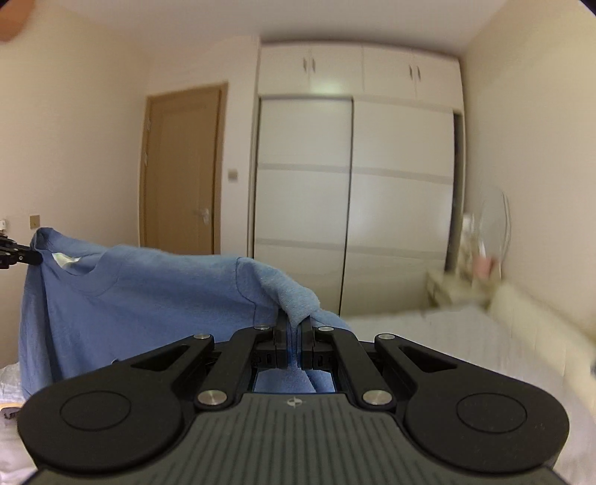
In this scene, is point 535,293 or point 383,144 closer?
point 535,293

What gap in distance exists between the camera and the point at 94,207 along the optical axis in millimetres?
1978

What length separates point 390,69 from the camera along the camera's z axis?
6.659 feet

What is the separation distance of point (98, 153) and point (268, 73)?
1.76 metres

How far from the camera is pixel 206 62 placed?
87.91 inches

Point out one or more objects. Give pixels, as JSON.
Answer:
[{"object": "shirt", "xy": [142, 299]}]

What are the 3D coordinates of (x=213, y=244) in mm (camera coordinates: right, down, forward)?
(-809, -108, 2471)

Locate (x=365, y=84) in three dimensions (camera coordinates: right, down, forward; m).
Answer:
(0.579, -1.535, 2.089)

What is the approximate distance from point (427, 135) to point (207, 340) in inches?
98.93

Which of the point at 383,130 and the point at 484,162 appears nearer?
the point at 484,162

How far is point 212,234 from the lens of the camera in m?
2.46

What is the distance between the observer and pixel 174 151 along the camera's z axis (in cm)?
242.1

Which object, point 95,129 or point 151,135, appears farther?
point 151,135

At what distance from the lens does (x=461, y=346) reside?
35.85 inches

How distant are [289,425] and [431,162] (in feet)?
8.08

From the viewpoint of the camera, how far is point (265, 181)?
2330mm

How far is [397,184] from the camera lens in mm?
2150

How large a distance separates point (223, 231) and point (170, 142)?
1.12 meters
